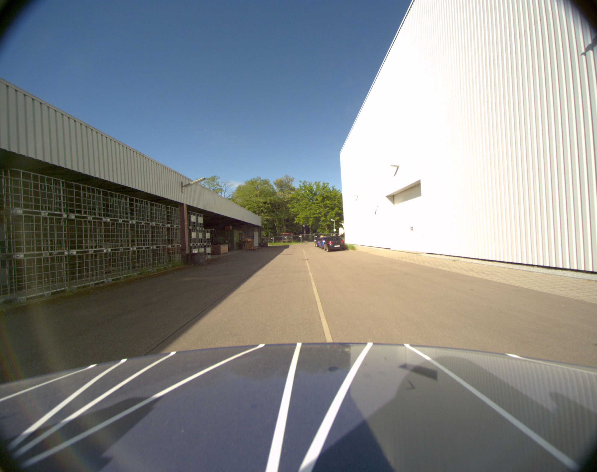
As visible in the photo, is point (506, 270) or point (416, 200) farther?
point (416, 200)

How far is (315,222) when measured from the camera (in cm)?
5256

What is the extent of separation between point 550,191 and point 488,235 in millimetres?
2368

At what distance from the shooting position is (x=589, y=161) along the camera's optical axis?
5.08 meters

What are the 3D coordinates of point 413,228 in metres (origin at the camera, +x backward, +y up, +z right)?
(-14.41, 0.67, 7.79)

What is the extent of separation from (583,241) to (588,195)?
114 cm

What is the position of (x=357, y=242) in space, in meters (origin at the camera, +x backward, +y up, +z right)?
(-26.35, -0.52, 7.27)

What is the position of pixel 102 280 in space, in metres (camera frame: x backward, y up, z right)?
(-8.49, -1.69, -8.00)

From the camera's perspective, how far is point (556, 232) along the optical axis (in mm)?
5791

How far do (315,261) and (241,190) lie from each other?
40217mm

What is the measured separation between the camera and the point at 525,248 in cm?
663

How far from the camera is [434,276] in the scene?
23.2 feet

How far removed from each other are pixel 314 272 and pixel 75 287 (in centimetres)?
902

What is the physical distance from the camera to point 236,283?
7.87 meters

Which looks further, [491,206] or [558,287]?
[491,206]

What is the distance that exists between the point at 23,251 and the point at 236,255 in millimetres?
14665

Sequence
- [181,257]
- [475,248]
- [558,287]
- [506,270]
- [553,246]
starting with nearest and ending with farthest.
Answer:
[558,287] < [553,246] < [506,270] < [475,248] < [181,257]

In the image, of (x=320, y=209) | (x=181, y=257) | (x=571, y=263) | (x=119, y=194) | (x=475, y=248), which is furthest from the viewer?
(x=320, y=209)

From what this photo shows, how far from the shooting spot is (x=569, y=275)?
18.8 feet

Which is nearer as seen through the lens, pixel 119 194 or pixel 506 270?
pixel 506 270

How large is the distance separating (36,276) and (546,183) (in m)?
15.5

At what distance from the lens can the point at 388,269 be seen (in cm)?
900

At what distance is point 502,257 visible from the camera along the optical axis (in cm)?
736
